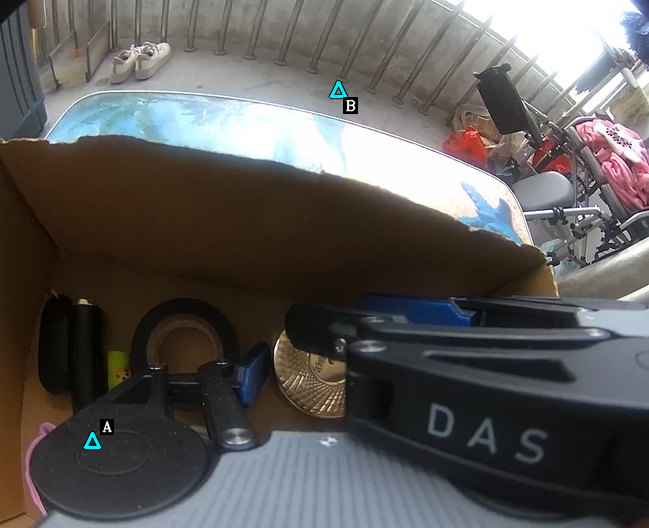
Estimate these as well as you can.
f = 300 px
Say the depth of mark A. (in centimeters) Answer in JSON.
{"answer_cm": 4.5}

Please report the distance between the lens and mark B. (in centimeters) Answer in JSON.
{"answer_cm": 120.7}

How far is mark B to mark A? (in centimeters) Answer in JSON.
{"answer_cm": 145.4}

